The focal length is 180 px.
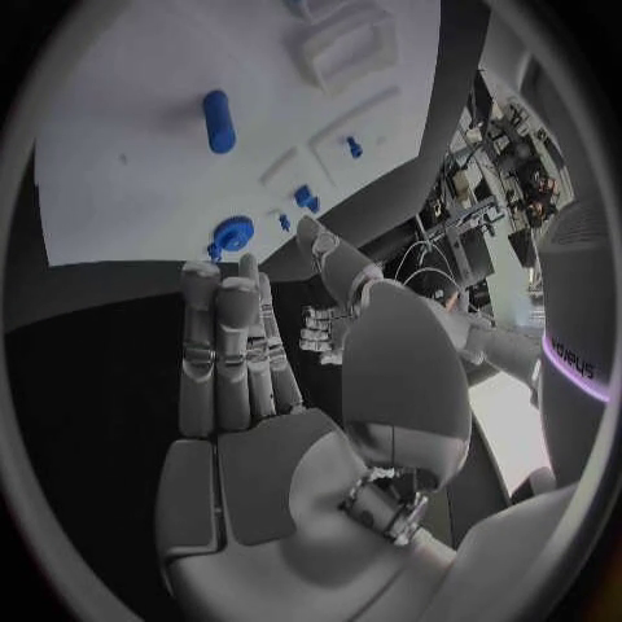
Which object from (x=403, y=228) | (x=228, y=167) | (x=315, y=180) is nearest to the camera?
(x=228, y=167)

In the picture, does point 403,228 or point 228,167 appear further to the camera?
point 403,228

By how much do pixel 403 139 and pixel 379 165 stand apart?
5.5 centimetres

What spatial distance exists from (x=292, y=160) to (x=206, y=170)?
95 millimetres

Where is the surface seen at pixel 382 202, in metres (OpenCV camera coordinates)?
(0.196, -0.220, 0.388)

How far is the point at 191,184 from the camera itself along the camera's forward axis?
0.14 metres

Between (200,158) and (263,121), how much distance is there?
0.06 meters

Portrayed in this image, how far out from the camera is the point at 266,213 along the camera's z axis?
0.806ft

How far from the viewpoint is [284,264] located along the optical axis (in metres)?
0.54

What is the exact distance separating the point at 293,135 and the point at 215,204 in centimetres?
11.0

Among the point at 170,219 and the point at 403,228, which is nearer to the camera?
the point at 170,219

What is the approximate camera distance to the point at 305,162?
18.3 cm

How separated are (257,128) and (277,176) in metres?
0.07

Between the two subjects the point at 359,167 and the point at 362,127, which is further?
the point at 359,167

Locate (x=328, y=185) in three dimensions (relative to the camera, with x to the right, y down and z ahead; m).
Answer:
(0.035, -0.156, 0.245)

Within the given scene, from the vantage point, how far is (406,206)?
0.47m

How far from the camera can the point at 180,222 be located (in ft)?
0.55

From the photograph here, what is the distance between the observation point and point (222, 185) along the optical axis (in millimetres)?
160

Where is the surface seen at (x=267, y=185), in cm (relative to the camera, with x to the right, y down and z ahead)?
(-4.9, -12.5, 19.5)

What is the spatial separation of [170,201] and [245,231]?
0.12 metres

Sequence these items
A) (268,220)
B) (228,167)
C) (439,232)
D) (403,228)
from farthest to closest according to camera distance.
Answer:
(403,228) → (439,232) → (268,220) → (228,167)

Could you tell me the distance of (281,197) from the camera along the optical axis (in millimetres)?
229

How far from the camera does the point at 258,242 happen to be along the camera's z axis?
320mm
